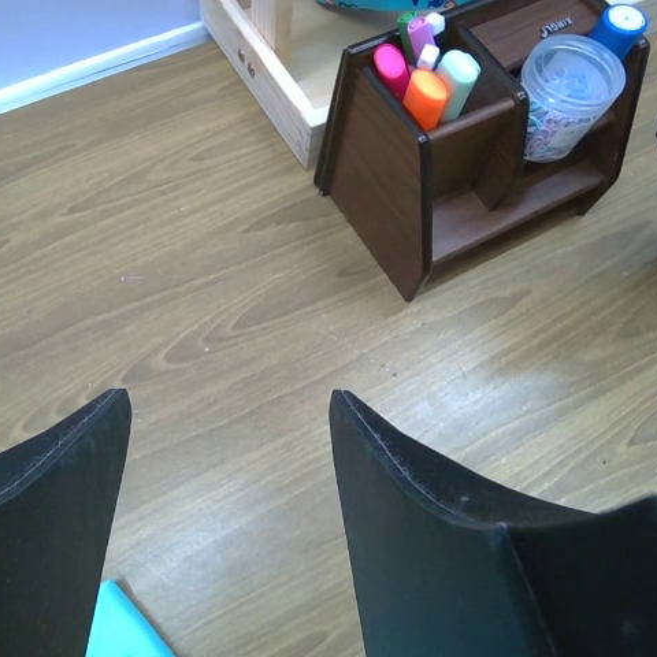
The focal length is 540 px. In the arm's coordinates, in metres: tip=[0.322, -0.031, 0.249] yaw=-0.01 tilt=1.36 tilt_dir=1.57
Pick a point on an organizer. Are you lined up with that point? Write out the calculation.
Organizer: pixel (426, 197)
Going straight down, the gripper lands at: (251, 525)
Offset right in the image: about 0.115 m
Offset up in the image: about 0.185 m
Image right, in the arm's axes = (cos(yaw), sin(yaw)) = (cos(-0.01), sin(-0.01)) = (1.000, -0.010)
Image up, in the arm's axes = (-sin(yaw), cos(yaw)) = (0.010, 1.000)
Move = offset right * image right + offset up * image up = 0.115 * (1.000, -0.010) + 0.185 * (0.010, 1.000) = (0.117, 0.184) m
Goal = tip + move = (0.322, -0.031) + (0.117, 0.184) = (0.439, 0.153) m
Distance to move = sqrt(0.117^2 + 0.184^2) = 0.218 m
Lined up (within 0.02 m)? 0.218 >= 0.02, so no
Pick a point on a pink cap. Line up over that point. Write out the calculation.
Pink cap: pixel (389, 60)
Going straight down, the gripper lands at: (251, 525)
Offset right in the image: about 0.090 m
Offset up in the image: about 0.250 m
Image right, in the arm's axes = (cos(yaw), sin(yaw)) = (cos(-0.01), sin(-0.01)) = (1.000, -0.010)
Image up, in the arm's axes = (-sin(yaw), cos(yaw)) = (0.010, 1.000)
Move = offset right * image right + offset up * image up = 0.090 * (1.000, -0.010) + 0.250 * (0.010, 1.000) = (0.092, 0.249) m
Goal = tip + move = (0.322, -0.031) + (0.092, 0.249) = (0.414, 0.218) m
Distance to move = sqrt(0.092^2 + 0.249^2) = 0.265 m
Lined up before the move (within 0.02 m)? 0.265 >= 0.02, so no
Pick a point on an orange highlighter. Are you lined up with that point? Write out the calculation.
Orange highlighter: pixel (429, 95)
Going straight down, the gripper lands at: (251, 525)
Offset right in the image: about 0.108 m
Offset up in the image: about 0.216 m
Image right, in the arm's axes = (cos(yaw), sin(yaw)) = (cos(-0.01), sin(-0.01)) = (1.000, -0.010)
Image up, in the arm's axes = (-sin(yaw), cos(yaw)) = (0.010, 1.000)
Move = offset right * image right + offset up * image up = 0.108 * (1.000, -0.010) + 0.216 * (0.010, 1.000) = (0.110, 0.215) m
Goal = tip + move = (0.322, -0.031) + (0.110, 0.215) = (0.432, 0.184) m
Distance to move = sqrt(0.110^2 + 0.215^2) = 0.242 m
Lined up (within 0.02 m)? 0.242 >= 0.02, so no
